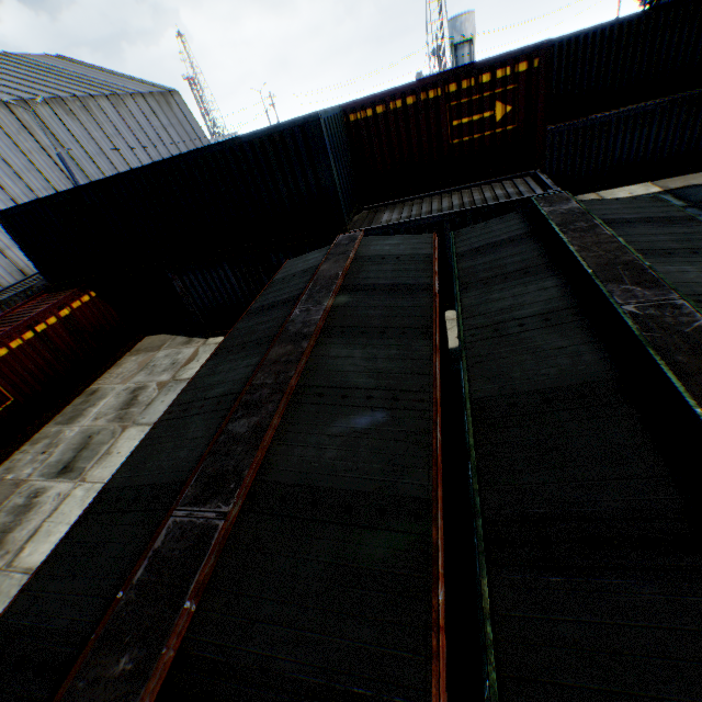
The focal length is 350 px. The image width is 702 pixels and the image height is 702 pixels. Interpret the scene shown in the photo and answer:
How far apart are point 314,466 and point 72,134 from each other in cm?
3384

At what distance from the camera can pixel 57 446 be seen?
1047 centimetres

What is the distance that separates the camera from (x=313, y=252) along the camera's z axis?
24.6 ft

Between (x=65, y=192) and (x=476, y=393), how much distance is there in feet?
46.1

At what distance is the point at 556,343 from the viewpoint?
3348 millimetres

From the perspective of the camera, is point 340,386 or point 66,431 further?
point 66,431

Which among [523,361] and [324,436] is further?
[523,361]

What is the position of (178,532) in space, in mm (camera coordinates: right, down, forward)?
(-1205, 1266, 2447)

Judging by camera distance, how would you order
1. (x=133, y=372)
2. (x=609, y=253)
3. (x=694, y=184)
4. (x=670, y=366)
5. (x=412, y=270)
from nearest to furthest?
(x=670, y=366) → (x=609, y=253) → (x=412, y=270) → (x=133, y=372) → (x=694, y=184)

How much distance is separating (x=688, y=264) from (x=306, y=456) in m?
4.54

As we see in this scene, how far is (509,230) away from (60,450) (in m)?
12.9

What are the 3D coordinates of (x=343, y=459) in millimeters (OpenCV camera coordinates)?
(-59, 895, 2908)

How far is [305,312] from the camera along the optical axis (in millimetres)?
4727

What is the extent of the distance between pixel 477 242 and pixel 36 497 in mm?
11908

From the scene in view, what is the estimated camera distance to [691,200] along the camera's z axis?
1302cm

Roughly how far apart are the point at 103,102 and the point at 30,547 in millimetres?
34168

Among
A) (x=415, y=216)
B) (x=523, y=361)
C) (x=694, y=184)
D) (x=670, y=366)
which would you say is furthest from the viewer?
(x=694, y=184)

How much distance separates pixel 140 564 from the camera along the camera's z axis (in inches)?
91.0

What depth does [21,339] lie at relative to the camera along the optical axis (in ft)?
36.7

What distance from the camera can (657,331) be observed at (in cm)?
284

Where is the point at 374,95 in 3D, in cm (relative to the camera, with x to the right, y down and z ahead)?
(69, -744, 1023)

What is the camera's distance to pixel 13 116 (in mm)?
22047

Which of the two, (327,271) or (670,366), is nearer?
(670,366)
